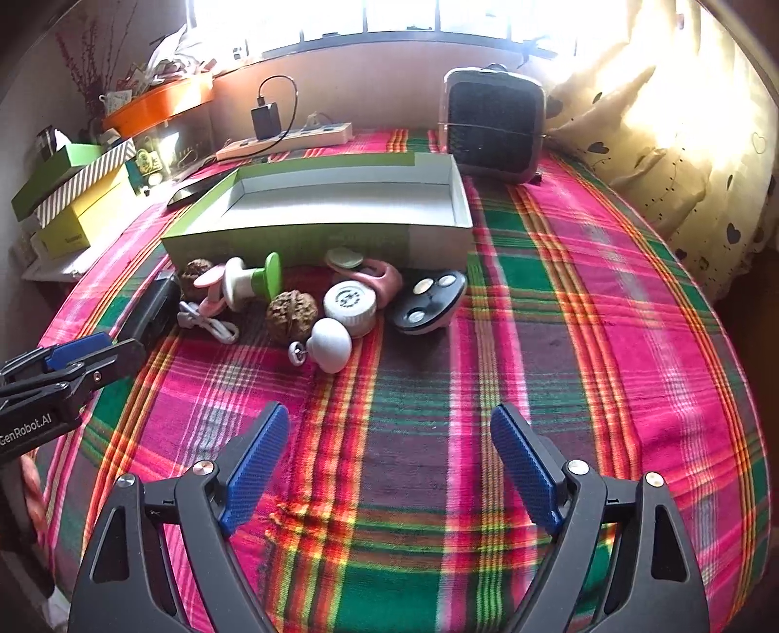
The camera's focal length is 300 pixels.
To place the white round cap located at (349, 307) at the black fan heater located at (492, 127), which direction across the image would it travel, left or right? right
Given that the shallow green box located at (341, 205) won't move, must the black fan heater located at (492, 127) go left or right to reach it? left
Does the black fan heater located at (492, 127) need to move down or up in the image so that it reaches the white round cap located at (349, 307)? down
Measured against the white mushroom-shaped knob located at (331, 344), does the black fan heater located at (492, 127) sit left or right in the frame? right
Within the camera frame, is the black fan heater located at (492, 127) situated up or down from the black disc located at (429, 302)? up
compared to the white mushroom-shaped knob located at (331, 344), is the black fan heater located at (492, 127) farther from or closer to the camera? farther
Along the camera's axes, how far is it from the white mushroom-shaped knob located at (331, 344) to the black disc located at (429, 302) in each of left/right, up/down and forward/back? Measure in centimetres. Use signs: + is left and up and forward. -4.6, 2.0, 1.7
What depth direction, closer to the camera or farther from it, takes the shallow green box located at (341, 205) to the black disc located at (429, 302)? closer
